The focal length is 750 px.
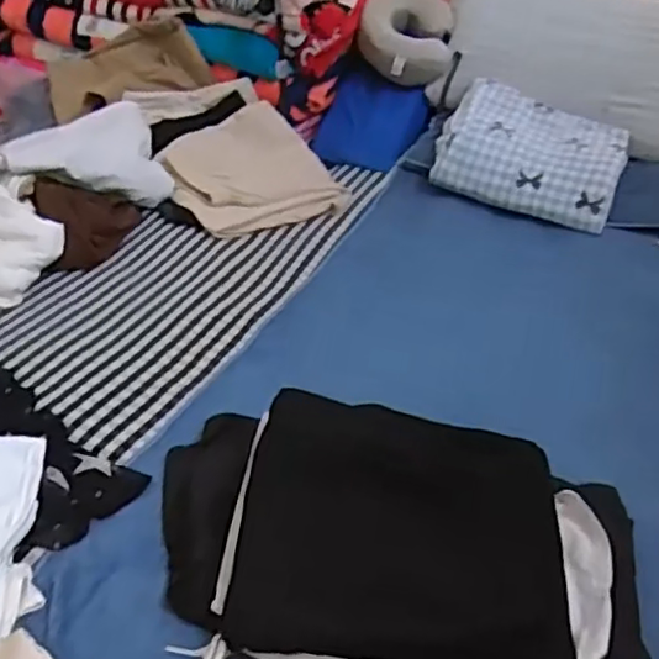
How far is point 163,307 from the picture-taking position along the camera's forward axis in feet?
3.99

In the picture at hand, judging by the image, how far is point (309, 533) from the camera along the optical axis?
2.535 ft

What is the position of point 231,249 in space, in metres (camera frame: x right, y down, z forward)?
(-0.176, -0.143, 1.350)

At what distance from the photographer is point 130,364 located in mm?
1063

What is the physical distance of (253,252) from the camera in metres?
1.35

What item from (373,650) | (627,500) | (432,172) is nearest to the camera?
(373,650)

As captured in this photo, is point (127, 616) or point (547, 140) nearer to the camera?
point (127, 616)

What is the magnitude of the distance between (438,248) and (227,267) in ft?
1.29

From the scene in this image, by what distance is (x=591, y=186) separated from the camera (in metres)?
1.52

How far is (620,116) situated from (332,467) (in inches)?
48.58

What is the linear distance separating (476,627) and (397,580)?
0.283ft

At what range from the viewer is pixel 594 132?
64.27 inches

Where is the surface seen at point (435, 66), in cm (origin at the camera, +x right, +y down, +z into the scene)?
(24.5, -61.1, 174.6)

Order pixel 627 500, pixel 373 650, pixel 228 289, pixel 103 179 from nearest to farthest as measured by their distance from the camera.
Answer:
pixel 373 650 < pixel 627 500 < pixel 228 289 < pixel 103 179

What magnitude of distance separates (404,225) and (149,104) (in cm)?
59.6

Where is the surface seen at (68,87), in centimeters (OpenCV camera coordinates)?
(-57.6, -53.5, 166.3)

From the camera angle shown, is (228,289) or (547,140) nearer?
(228,289)

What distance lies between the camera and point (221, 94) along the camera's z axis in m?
1.68

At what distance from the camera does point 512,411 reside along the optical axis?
3.442 ft

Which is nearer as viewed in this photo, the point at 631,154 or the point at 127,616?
the point at 127,616

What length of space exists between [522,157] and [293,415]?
956mm

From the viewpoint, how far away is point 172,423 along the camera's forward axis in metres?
0.96

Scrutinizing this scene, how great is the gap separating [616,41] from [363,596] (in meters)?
1.40
